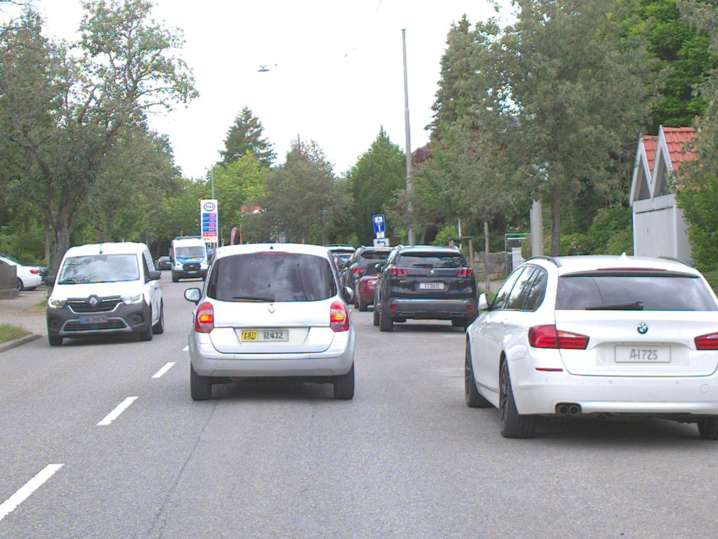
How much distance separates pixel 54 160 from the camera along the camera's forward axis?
50731 mm

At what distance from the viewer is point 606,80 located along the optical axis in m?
33.9

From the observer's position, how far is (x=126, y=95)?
4995cm

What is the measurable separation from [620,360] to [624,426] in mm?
1062

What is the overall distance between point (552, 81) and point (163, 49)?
2089 centimetres

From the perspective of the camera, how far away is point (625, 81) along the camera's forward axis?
34.1m

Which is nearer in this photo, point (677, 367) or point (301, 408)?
point (677, 367)

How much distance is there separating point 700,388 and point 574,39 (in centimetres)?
2046

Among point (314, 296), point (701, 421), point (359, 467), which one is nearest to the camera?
point (359, 467)

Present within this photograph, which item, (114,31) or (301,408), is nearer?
(301,408)

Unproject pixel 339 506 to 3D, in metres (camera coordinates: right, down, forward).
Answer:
(-0.11, 1.41, 11.12)

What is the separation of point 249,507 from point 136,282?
2259cm

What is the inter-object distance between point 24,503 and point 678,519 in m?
3.99

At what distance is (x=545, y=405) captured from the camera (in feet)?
47.0

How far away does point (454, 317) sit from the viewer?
3436 centimetres

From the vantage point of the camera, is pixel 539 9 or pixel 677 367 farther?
pixel 539 9

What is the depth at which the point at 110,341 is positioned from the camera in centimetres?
3299

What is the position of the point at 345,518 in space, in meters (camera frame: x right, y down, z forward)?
(-0.08, 1.43, 10.78)

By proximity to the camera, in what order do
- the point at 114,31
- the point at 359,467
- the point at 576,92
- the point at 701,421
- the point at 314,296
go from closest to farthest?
the point at 359,467 < the point at 701,421 < the point at 314,296 < the point at 576,92 < the point at 114,31

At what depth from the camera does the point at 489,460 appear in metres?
13.7

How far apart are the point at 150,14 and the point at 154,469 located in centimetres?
4105

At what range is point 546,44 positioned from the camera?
1296 inches

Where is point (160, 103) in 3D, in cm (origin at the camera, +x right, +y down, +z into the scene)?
(-562, -469, 5266)
